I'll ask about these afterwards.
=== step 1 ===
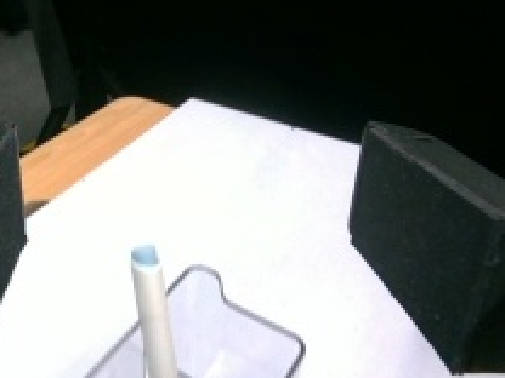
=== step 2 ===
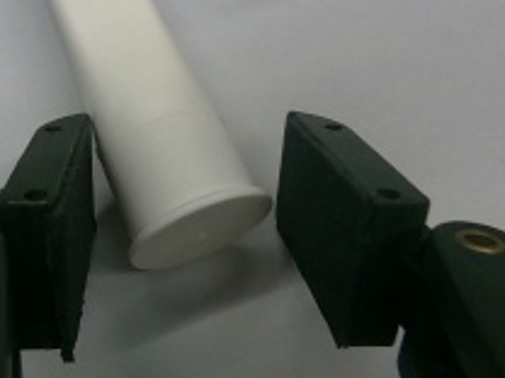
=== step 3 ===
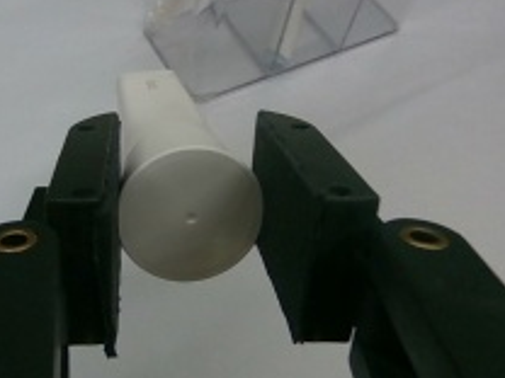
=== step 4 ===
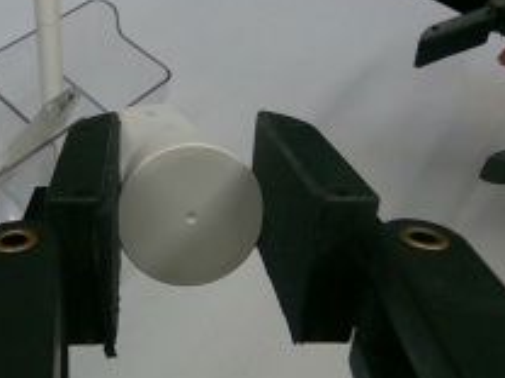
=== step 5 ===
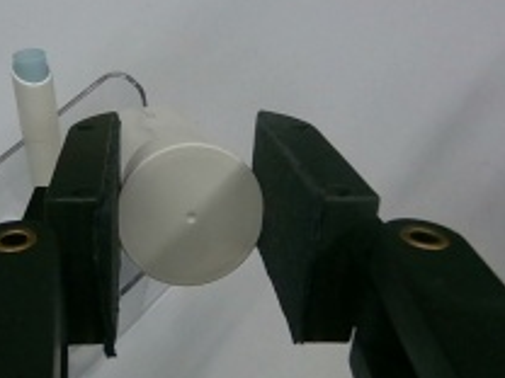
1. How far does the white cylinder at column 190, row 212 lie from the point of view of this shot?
about 98 mm
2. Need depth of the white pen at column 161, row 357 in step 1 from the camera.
about 217 mm
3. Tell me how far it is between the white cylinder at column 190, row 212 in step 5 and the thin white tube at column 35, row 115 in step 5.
about 87 mm
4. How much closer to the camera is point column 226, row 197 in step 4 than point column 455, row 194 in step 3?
150 mm
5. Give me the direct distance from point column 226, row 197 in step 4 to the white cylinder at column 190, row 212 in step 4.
about 7 mm
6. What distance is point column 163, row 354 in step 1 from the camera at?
about 217 mm
